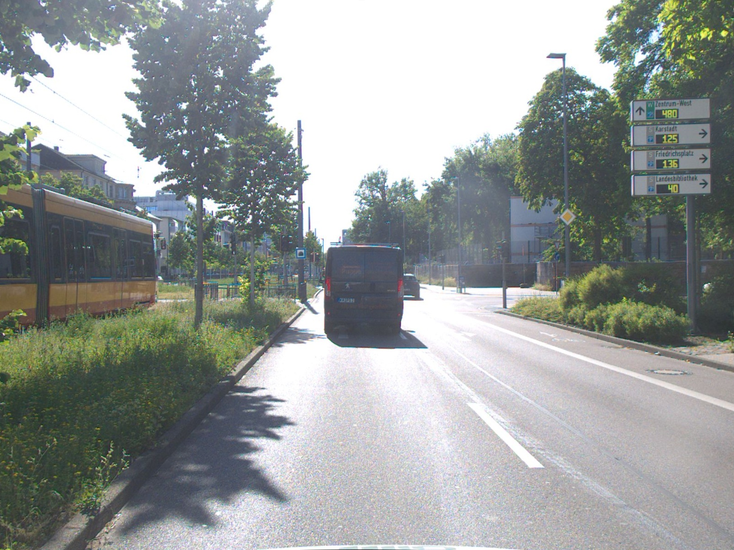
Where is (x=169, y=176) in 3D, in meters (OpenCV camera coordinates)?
(-4.20, -2.00, 15.71)

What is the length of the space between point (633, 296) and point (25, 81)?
58.0 feet

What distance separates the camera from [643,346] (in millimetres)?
16373

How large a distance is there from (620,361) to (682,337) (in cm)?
371

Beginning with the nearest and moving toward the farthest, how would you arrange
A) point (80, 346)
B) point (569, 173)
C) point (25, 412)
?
point (25, 412), point (80, 346), point (569, 173)

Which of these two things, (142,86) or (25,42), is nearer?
(25,42)

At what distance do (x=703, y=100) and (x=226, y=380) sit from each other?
687 inches

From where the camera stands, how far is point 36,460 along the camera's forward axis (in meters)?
4.75

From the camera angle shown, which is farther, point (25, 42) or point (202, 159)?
point (202, 159)

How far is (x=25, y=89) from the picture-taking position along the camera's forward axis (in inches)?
235

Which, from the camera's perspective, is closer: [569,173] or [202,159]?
[202,159]

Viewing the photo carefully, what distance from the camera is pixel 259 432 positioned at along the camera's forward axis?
23.6 feet

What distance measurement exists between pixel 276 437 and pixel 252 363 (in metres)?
5.03

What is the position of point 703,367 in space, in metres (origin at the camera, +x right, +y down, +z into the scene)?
(5.78, 1.52, 12.82)

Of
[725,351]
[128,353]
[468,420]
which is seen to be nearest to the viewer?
[468,420]

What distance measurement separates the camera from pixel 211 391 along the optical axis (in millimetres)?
8761

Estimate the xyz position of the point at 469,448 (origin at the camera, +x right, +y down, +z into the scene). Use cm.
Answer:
(91, 146, 658)

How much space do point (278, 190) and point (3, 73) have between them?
60.8 ft

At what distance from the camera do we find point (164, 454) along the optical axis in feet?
19.7

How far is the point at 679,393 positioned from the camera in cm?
968

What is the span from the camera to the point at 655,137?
17.7m

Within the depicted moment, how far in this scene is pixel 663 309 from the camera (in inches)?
666

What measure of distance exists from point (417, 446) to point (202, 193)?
10056mm
